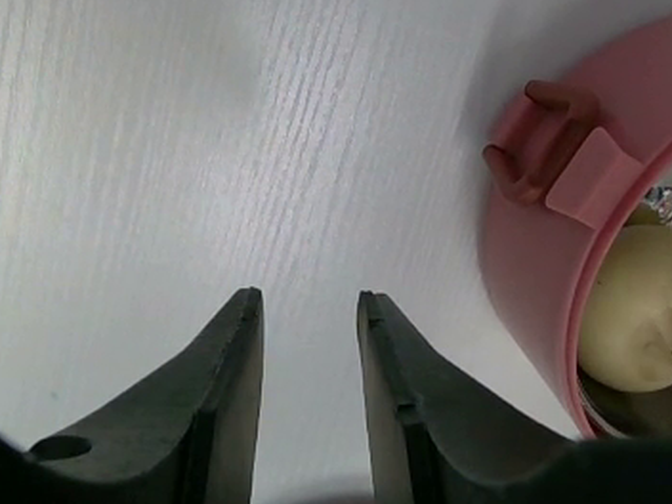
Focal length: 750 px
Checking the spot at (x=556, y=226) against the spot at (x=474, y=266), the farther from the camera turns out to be the spot at (x=474, y=266).
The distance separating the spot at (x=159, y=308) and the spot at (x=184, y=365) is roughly 15.0 cm.
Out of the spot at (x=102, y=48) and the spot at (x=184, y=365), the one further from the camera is the spot at (x=102, y=48).
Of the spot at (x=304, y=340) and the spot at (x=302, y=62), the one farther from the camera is the spot at (x=304, y=340).
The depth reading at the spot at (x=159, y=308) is 24.9 cm.
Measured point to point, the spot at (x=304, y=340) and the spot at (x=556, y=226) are 10.0 cm apart.
